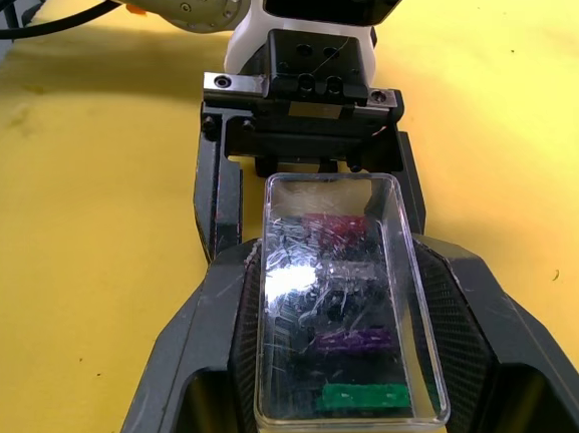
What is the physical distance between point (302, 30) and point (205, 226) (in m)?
0.083

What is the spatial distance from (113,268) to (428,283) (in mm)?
102

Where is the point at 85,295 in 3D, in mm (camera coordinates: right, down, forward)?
(-65, 25, 127)

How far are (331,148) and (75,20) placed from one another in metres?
0.175

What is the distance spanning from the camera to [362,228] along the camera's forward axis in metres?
0.105

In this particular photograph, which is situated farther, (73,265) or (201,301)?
(73,265)

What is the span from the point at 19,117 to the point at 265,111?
12.5 centimetres

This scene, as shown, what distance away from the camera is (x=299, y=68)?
0.134 m

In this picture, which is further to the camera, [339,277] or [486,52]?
[486,52]

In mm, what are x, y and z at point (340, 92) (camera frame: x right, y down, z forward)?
(18, -43, 135)

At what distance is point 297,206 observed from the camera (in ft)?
0.355

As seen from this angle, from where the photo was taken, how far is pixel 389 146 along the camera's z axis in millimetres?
146

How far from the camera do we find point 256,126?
143 mm

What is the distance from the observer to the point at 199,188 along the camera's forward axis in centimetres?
12.5

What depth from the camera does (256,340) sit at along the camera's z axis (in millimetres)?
81

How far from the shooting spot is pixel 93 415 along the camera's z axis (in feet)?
0.348

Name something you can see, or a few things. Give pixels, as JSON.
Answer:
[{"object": "clear cover", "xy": [335, 311]}]

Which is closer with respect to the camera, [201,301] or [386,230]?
[201,301]
